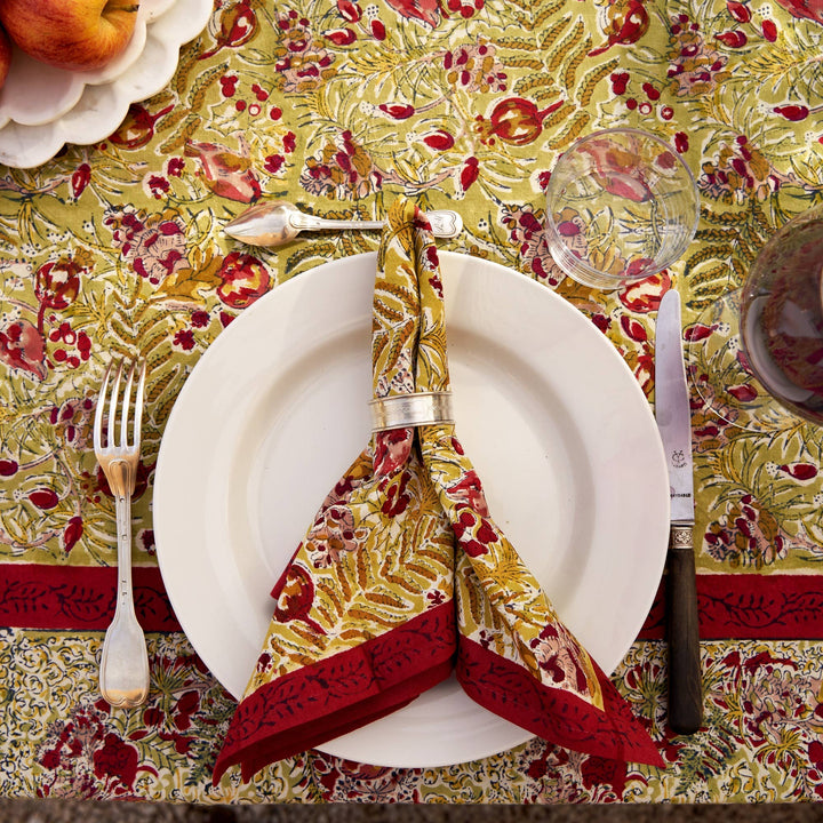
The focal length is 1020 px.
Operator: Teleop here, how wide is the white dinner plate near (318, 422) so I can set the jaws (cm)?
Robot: 27.2 cm.
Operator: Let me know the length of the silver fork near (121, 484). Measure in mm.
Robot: 190 mm.
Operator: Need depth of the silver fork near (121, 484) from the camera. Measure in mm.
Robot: 559 mm.
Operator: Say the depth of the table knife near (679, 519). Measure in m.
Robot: 0.557 m.
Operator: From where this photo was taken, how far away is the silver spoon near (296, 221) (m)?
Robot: 0.574 m.
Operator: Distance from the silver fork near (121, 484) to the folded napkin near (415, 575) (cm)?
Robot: 17.2 cm.
